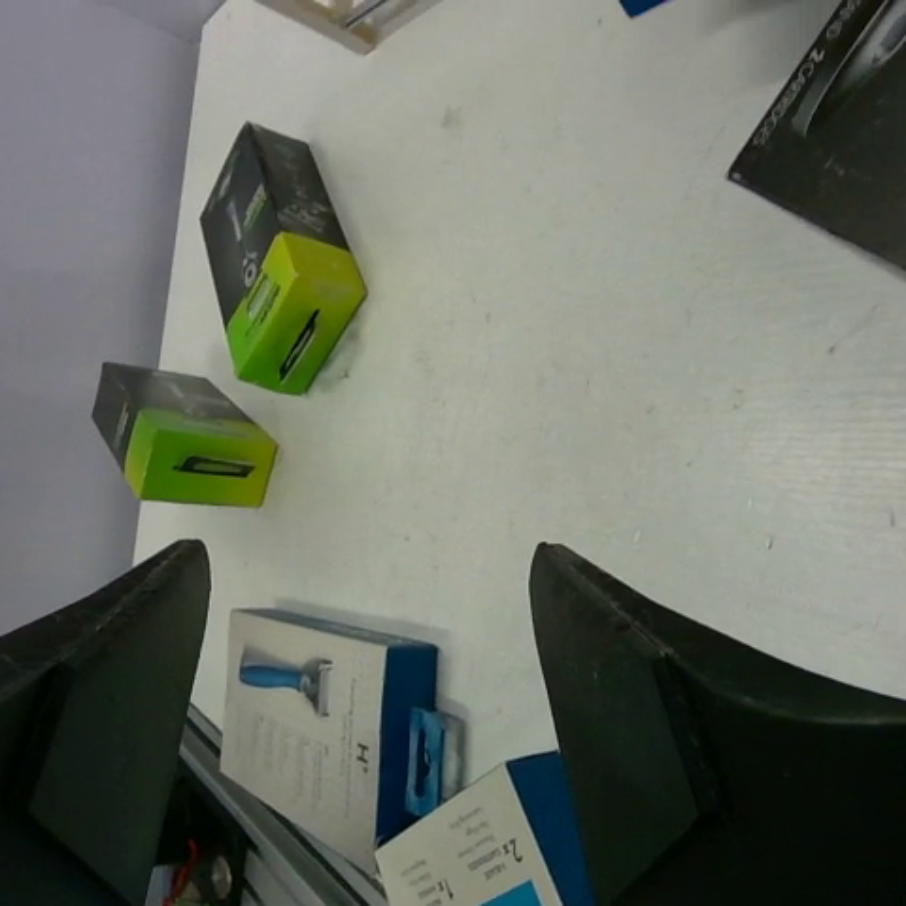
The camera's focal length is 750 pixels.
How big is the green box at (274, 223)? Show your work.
Real size ~ 20.0 cm
Endpoints: (252, 124), (311, 380)
Size in pixels = sqrt((311 - 252)**2 + (380 - 124)**2) = 263 px
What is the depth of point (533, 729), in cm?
33.4
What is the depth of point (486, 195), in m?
0.403
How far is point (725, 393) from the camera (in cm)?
27.6
